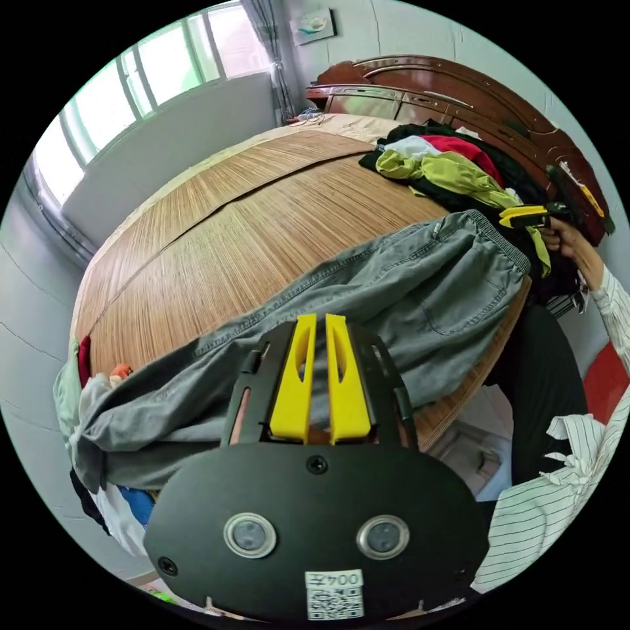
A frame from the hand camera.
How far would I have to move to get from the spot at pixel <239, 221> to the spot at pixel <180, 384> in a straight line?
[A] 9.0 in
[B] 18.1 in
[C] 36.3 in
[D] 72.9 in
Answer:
[B]
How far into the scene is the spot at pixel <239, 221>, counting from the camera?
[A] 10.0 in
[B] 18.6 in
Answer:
[B]
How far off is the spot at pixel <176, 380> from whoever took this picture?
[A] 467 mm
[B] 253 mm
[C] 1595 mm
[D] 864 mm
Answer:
[B]
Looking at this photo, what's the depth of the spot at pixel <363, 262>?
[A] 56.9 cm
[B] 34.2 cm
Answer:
[B]
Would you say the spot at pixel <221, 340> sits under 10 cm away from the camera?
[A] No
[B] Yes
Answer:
[A]
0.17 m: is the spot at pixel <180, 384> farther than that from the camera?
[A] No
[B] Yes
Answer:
[B]
